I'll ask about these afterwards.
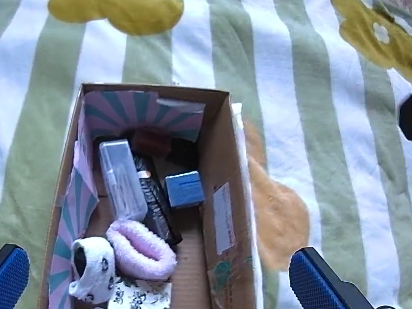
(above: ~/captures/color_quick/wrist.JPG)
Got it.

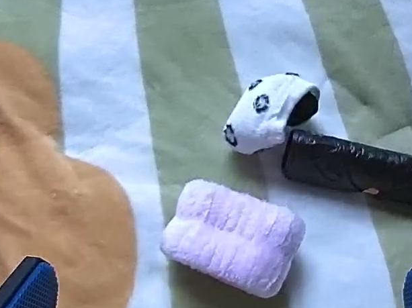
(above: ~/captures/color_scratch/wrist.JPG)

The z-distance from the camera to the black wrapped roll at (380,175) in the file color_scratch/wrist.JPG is 24.0 cm.
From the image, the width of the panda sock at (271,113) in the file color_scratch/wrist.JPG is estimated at 3.7 cm.
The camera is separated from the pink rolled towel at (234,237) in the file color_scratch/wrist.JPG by 20.5 cm.
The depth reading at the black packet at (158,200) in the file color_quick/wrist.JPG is 32.0 cm.
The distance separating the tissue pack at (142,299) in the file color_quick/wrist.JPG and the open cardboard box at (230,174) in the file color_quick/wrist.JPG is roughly 13.9 cm.
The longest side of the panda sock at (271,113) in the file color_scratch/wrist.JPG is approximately 5.8 cm.
